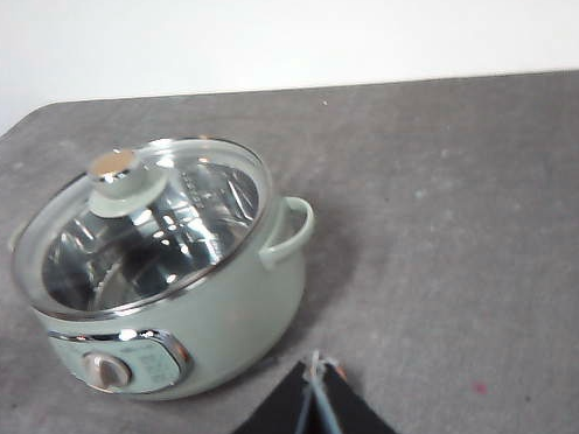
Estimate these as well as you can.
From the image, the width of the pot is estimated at 22.6 centimeters.
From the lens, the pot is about 39.2 centimeters away.
